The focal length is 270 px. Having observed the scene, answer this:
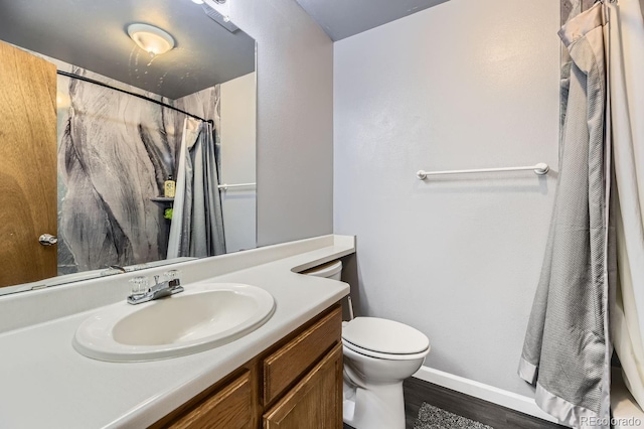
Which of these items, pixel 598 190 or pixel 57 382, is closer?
pixel 57 382

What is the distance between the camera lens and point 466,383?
58.4 inches

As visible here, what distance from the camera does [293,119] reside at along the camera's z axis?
157cm

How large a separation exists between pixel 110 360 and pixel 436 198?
154cm

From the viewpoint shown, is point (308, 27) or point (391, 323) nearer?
point (391, 323)

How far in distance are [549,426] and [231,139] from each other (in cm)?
203

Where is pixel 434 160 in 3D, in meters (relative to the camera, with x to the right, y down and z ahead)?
(0.66, -0.32, 1.56)

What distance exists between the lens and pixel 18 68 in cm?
68

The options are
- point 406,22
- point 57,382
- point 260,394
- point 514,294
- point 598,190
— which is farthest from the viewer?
point 406,22

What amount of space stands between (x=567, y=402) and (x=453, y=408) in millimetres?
499

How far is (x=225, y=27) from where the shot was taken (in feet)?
3.93

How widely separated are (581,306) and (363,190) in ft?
3.89

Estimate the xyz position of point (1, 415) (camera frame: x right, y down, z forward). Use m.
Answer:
(-0.45, 0.28, 0.37)

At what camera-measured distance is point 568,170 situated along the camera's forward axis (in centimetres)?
112

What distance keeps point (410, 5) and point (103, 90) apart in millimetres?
1604

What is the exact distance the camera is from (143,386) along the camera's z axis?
1.42 feet

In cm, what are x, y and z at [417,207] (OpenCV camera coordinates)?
(58, -4, 161)

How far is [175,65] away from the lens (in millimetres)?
1024

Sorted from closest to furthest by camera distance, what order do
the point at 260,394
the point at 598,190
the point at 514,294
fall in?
the point at 260,394
the point at 598,190
the point at 514,294

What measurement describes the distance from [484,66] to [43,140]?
6.11 feet

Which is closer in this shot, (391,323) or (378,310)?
(391,323)

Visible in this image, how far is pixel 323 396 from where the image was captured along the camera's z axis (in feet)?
2.72

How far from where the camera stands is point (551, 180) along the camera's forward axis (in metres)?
1.29
